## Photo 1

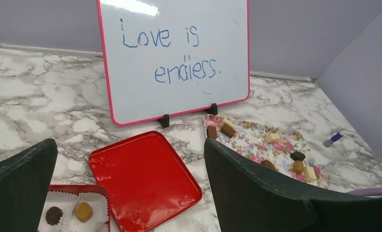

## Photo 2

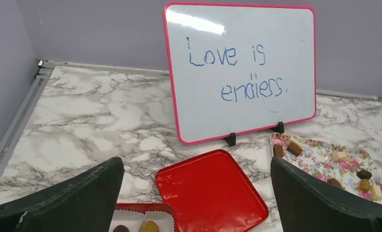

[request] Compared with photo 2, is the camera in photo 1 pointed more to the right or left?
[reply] right
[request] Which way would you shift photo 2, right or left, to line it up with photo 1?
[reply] left
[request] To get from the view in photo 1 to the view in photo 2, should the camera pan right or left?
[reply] left
